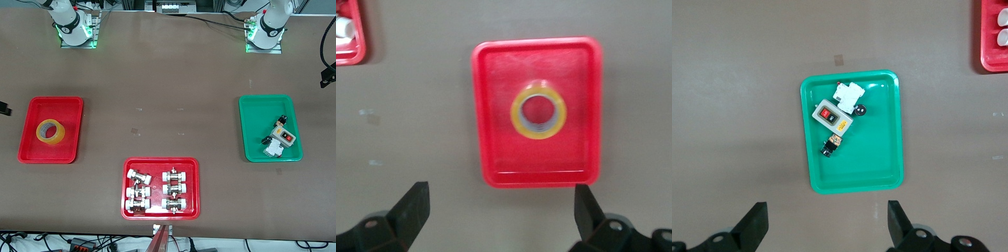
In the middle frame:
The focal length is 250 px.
Can I get the width of the tray at (500, 73)?
(A) 5.5 inches
(B) 10.4 inches
(C) 19.8 inches
(D) 2.9 inches
Answer: B
Please report the distance between the lens and the tray at (500, 73).
(A) 21.3 inches
(B) 4.0 inches
(C) 7.0 inches
(D) 12.2 inches
Answer: A
